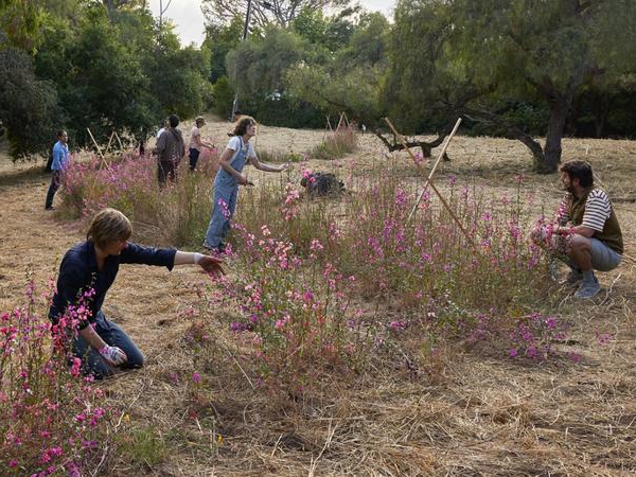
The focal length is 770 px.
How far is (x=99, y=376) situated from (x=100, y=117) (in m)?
16.7

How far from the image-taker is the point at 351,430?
377cm

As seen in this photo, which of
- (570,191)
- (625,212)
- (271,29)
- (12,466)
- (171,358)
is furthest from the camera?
(271,29)

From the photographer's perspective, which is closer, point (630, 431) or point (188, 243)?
point (630, 431)

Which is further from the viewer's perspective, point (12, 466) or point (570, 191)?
point (570, 191)

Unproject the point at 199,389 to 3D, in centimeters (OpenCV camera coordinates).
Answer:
(-62, 79, 400)

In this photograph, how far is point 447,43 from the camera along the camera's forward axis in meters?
14.7

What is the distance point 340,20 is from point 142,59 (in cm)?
3187

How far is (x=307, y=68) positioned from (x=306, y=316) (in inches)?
761

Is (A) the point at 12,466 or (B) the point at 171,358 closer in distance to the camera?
(A) the point at 12,466

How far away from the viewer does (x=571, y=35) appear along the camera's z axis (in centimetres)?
1298

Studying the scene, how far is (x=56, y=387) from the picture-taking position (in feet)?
10.9

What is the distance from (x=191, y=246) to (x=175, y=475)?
5082mm

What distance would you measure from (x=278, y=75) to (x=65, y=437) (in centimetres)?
3827

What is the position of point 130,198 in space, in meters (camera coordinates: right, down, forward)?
(-2.35, -0.50, 9.51)

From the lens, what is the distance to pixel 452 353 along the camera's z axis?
4651 millimetres

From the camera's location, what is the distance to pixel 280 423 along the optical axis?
12.6 feet

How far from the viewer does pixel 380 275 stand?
5931 mm

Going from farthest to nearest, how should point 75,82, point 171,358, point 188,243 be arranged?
point 75,82 → point 188,243 → point 171,358

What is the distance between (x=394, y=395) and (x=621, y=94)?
22.2 m

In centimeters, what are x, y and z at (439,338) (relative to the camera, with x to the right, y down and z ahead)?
(73, 61, 466)

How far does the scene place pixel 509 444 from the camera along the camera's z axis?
363cm

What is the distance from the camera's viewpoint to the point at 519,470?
3.43 m
